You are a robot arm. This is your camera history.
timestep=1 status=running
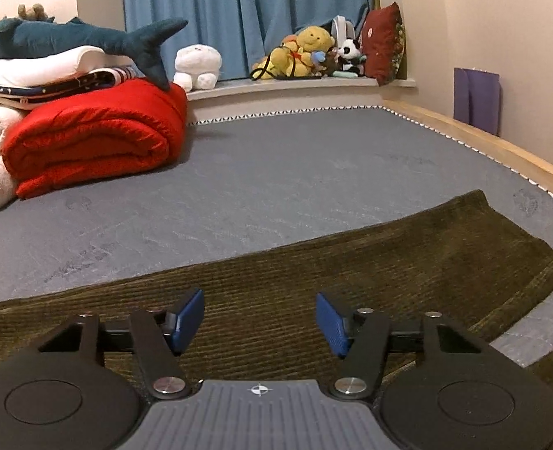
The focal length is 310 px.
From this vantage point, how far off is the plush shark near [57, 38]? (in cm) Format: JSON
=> {"result_cm": 69.9}
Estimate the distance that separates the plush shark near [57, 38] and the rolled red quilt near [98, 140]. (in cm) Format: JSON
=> {"result_cm": 49.9}
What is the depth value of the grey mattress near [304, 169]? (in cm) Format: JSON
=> {"result_cm": 66.8}
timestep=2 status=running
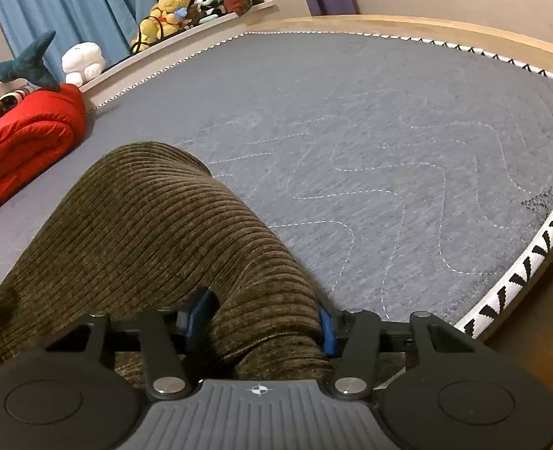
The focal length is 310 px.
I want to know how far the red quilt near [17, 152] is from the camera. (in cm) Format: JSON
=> {"result_cm": 69.5}
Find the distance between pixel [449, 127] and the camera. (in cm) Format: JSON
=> {"result_cm": 27.9}
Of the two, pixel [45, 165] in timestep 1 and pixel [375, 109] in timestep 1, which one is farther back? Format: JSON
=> {"result": "pixel [375, 109] in timestep 1"}
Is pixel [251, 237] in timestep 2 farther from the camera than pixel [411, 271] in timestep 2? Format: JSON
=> {"result": false}
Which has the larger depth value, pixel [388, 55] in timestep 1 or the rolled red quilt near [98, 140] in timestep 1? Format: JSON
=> {"result": "pixel [388, 55] in timestep 1"}
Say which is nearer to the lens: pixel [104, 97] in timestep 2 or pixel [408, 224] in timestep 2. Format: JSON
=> {"result": "pixel [408, 224] in timestep 2"}
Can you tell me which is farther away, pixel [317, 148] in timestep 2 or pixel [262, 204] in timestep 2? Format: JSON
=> {"result": "pixel [317, 148] in timestep 2"}
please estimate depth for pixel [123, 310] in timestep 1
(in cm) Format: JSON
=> {"result_cm": 30.8}
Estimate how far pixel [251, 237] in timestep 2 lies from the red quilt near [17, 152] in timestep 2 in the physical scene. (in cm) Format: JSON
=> {"result_cm": 100.1}
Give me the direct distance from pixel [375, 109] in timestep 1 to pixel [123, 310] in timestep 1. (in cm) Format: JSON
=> {"result_cm": 125.3}
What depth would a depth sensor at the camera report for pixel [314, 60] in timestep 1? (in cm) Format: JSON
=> {"result_cm": 128.1}
